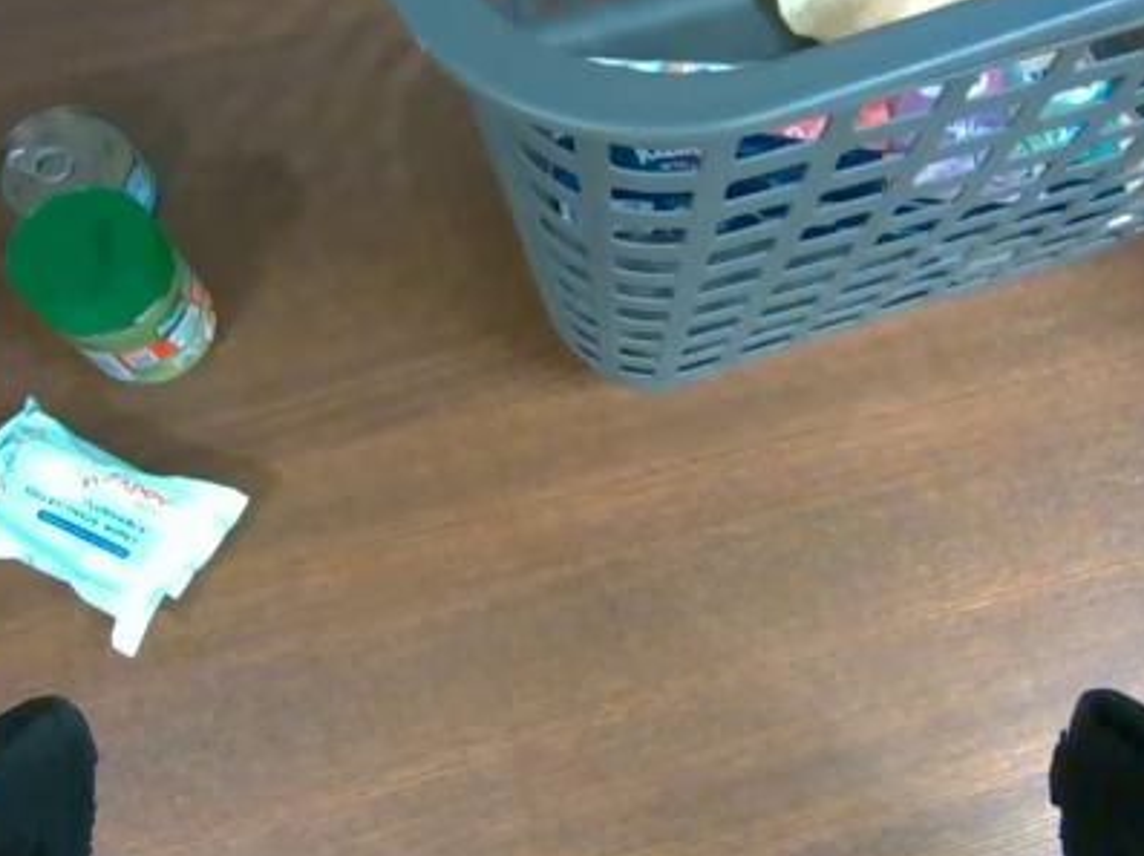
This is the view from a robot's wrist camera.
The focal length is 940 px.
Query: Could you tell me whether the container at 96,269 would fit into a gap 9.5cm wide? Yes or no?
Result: yes
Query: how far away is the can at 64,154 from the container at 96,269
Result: roughly 12.4cm
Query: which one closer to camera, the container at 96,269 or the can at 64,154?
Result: the container
